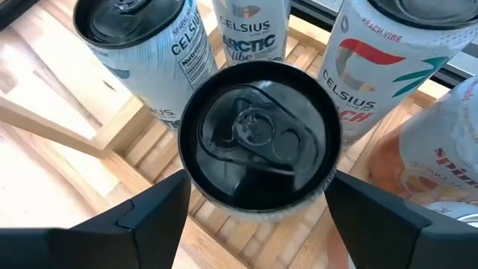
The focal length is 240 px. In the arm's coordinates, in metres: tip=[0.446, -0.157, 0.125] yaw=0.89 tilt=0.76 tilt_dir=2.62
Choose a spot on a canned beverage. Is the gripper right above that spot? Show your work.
Canned beverage: pixel (257, 134)
Spot straight below the gripper: (260, 177)
Error right in the picture ~ 0.000 m
Error up in the picture ~ 0.008 m
Picture right, in the arm's axes = (cos(yaw), sin(yaw)) = (cos(0.89), sin(0.89)) = (0.629, 0.777)
Picture up, in the arm's axes = (-sin(yaw), cos(yaw)) = (-0.777, 0.629)
Move = error right * picture right + error up * picture up = 0.000 * (0.629, 0.777) + 0.008 * (-0.777, 0.629) = (-0.006, 0.005) m
Target = tip + move = (0.446, -0.157) + (-0.006, 0.005) = (0.440, -0.152) m
Length of the move = sqrt((-0.006)**2 + 0.005**2) = 0.008 m
Lined up (within 0.02 m)? 0.008 < 0.02, so yes
